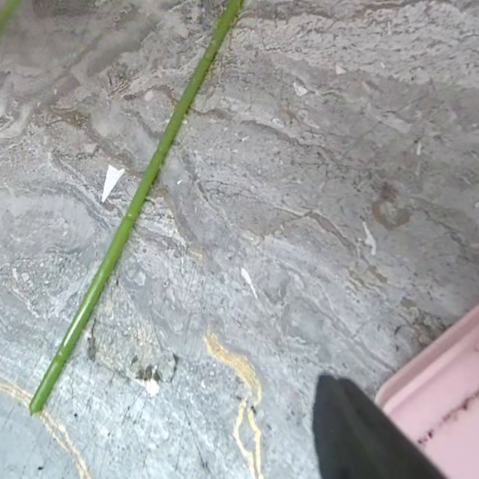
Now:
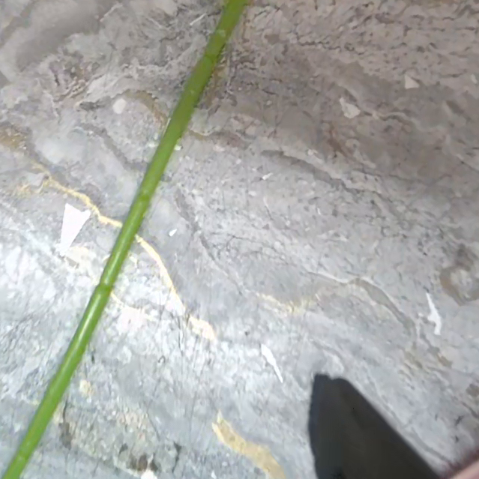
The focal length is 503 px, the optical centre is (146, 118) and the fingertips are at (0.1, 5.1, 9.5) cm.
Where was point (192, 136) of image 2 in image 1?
[195, 113]
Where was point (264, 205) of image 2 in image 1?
[243, 158]
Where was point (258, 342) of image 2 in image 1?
[238, 266]
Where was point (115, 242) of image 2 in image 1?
[139, 189]
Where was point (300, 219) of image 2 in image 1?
[268, 168]
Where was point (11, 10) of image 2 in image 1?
[87, 40]
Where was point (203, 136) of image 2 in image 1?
[202, 112]
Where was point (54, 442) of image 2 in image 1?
[82, 355]
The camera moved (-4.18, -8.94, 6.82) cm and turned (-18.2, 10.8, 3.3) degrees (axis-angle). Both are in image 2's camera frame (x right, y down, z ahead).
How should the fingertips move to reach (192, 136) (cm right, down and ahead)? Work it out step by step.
Match in image 1: (195, 113)
Lens distortion: small
Without the rotation = (195, 113) rotated by (18.2, -10.8, -3.3) degrees = (94, -54)
Disparity in y = -54 - 136 = -190 px
Pixels from centre = -54 - 118 = -172 px
Depth = (focal length * move down - pixels from centre * move ahead) / disparity = (503 * (-8.94) - (-172) * 6.82) / (-190) = (-4496.82 - (-1173.04)) / (-190) = -3323.78 / (-190) = 17.5 cm
Right of the camera = (x - centre x) * depth / focal length = (192 - 146) * 17.5 / 503 = 1.6 cm
Down from the camera = (y - centre y) * depth / focal length = (136 - 118) * 17.5 / 503 = 0.6 cm
Offset = (right, down, depth) - fingertips = (1.6, 0.6, 17.5) - (0.1, 5.1, 9.5) = (1.5, -4.5, 8.0) cm
Between the fingers? no
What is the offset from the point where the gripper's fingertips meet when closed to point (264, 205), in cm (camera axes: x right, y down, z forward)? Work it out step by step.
Match in image 1: (243, 158)
Lens distortion: small
Without the rotation = (243, 158) rotated by (18.2, -10.8, -3.3) degrees = (145, -7)
Disparity in y = -7 - 205 = -212 px
Pixels from centre = -7 - 118 = -125 px
Depth = (focal length * move down - pixels from centre * move ahead) / disparity = (503 * (-8.94) - (-125) * 6.82) / (-212) = (-4496.82 - (-852.5)) / (-212) = -3644.32 / (-212) = 17.2 cm
Right of the camera ≈ 4.0 cm
Down from the camera ≈ 2.8 cm
Offset = (right, down, depth) - fingertips = (4.0, 2.8, 17.2) - (0.1, 5.1, 9.5) = (3.9, -2.3, 7.7) cm
Between the fingers? no
